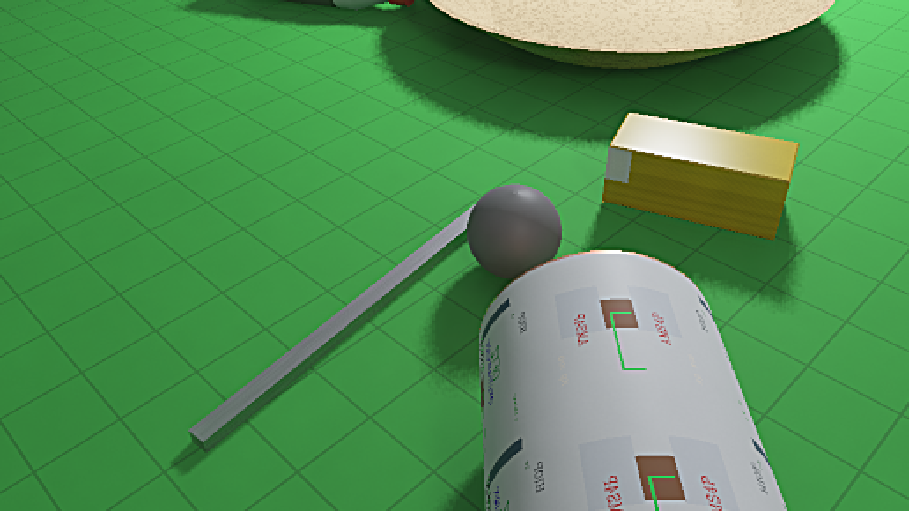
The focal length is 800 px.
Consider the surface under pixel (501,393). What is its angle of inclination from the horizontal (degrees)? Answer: 61 deg
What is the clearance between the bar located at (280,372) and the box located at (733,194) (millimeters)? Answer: 52 millimetres
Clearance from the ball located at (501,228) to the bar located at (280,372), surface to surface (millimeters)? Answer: 12 millimetres
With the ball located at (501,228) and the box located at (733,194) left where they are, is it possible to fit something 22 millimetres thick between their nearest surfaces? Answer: Yes
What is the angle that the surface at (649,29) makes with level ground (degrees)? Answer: 0 deg
